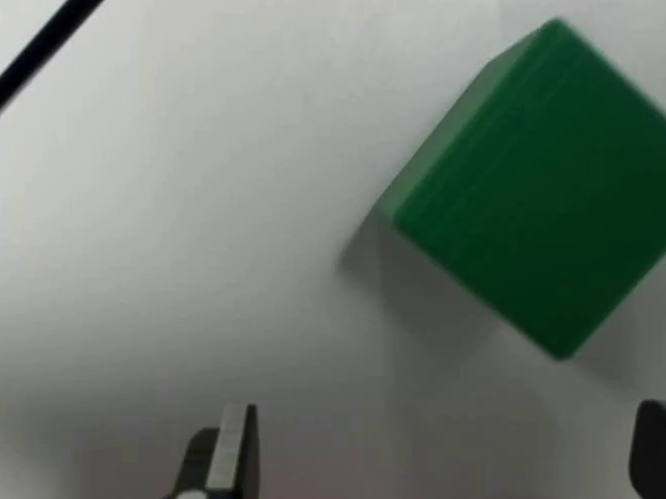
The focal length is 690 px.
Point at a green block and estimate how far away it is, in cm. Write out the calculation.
Position in the image: (562, 193)
Opposite edges: (463, 285), (640, 89)
Size in the image = sqrt((640 - 463)**2 + (285 - 89)**2) = 264 px
Physical size ~ 5.0 cm
Distance = focal length * physical size / size in the image = 690 * 5.0 / 264 = 13.1 cm
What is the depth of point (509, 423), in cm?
20.2
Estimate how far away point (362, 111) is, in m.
0.184
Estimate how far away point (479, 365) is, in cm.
19.9
